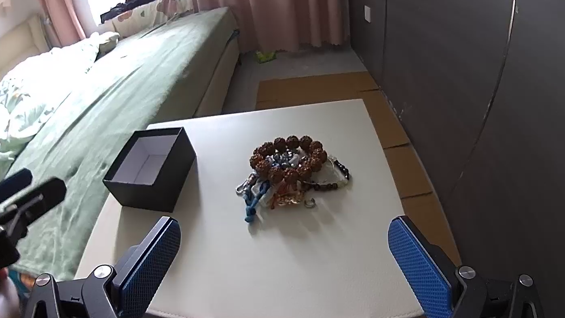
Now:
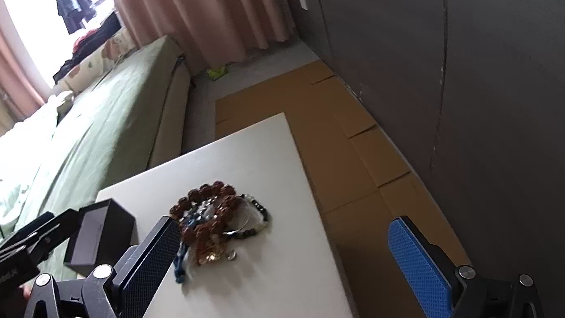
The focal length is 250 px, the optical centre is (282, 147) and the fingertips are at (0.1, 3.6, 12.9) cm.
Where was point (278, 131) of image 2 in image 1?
[356, 112]
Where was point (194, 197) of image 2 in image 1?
[279, 145]
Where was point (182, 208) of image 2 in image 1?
[267, 152]
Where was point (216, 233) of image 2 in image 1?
[300, 180]
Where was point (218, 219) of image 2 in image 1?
[309, 167]
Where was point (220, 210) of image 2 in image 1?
[310, 159]
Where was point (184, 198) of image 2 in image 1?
[269, 143]
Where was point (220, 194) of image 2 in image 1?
[309, 147]
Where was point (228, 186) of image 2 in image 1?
[317, 142]
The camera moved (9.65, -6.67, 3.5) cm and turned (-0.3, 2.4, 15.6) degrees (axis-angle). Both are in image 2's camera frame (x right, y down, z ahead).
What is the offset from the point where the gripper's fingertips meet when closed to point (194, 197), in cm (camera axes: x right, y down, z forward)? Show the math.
Match in image 1: (279, 145)
Lens distortion: too large to triangulate
Estimated depth ≈ 30.3 cm
Right of the camera ≈ -11.3 cm
Down from the camera ≈ 6.4 cm
Offset = (right, down, depth) - fingertips = (-11.3, 6.4, 30.3) - (0.1, 3.6, 12.9) = (-11.4, 2.8, 17.4) cm
Between the fingers? no
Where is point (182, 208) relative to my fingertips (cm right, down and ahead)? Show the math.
Match in image 1: (267, 152)
Lens distortion: too large to triangulate
Estimated depth ≈ 29.4 cm
Right of the camera ≈ -12.7 cm
Down from the camera ≈ 7.8 cm
Offset = (right, down, depth) - fingertips = (-12.7, 7.8, 29.4) - (0.1, 3.6, 12.9) = (-12.8, 4.2, 16.5) cm
Between the fingers? no
